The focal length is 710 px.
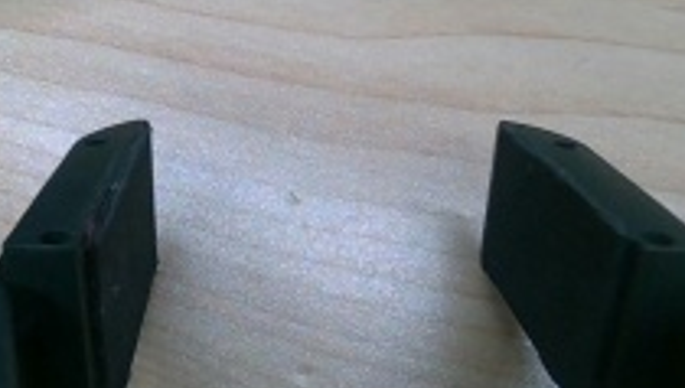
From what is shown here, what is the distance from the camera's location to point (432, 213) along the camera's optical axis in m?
0.116

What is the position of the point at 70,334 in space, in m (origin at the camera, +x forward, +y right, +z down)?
(0.067, -0.026, 0.014)

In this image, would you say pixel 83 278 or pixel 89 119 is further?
pixel 89 119

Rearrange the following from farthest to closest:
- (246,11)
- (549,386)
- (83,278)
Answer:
(246,11)
(549,386)
(83,278)

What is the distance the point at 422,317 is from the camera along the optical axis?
4.29 inches

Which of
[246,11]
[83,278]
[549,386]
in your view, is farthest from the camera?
[246,11]

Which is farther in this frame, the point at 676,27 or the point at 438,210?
the point at 676,27

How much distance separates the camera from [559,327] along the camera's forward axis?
8.2cm

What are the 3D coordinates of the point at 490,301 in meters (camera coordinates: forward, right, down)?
(0.111, 0.022, 0.016)

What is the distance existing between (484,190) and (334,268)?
0.029m

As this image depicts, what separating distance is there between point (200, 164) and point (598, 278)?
0.065 metres

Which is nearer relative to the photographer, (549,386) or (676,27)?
(549,386)

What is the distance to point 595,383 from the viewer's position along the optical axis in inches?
2.97

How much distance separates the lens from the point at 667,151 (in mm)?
127

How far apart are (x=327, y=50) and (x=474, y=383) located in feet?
0.201

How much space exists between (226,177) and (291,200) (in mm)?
11

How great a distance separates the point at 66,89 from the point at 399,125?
5.8 cm

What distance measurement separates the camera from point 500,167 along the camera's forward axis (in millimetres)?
94

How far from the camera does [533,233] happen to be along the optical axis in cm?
8.6

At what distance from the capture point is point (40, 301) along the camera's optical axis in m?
0.065

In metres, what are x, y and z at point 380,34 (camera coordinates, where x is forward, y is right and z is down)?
(0.131, 0.007, -0.029)

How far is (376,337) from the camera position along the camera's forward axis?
0.107 metres
